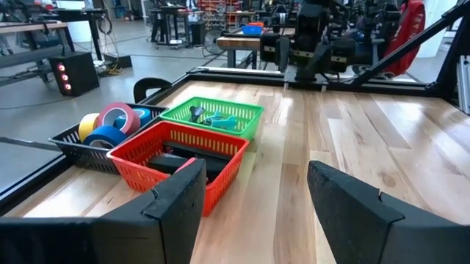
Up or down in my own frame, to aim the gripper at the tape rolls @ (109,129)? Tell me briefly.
Go down.
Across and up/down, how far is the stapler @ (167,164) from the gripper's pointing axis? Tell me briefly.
Go 10.8 centimeters to the left and 9.8 centimeters down.
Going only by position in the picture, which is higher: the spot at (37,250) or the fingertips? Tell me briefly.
The fingertips are higher in the picture.
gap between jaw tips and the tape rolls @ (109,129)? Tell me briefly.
30.7 centimeters, roughly.
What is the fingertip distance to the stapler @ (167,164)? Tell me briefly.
My estimate: 24.8 centimeters.
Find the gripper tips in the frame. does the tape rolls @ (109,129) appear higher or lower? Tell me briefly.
In the frame, the tape rolls @ (109,129) appears higher than the gripper tips.
